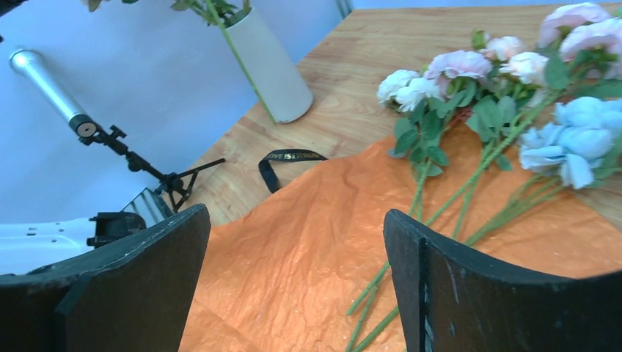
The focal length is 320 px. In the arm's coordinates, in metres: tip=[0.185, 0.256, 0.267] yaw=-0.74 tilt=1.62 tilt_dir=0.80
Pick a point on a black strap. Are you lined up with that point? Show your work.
Black strap: at (288, 155)
Going straight down, the gripper lands at: (410, 346)
Error right in the picture: about -0.148 m
Error up in the picture: about 0.332 m
Picture right, in the arm's axes = (cos(yaw), sin(yaw)) = (cos(-0.74), sin(-0.74)) = (0.738, -0.674)
Picture up, in the arm's axes = (-sin(yaw), cos(yaw)) = (0.674, 0.738)
Move = error right * picture right + error up * picture up = -0.148 * (0.738, -0.674) + 0.332 * (0.674, 0.738) = (0.115, 0.345) m
New position = tip + move = (0.185, 0.256) + (0.115, 0.345) = (0.300, 0.601) m
Length of the move = sqrt(0.115^2 + 0.345^2) = 0.364 m
Lined up (within 0.02 m)? 0.364 >= 0.02, so no
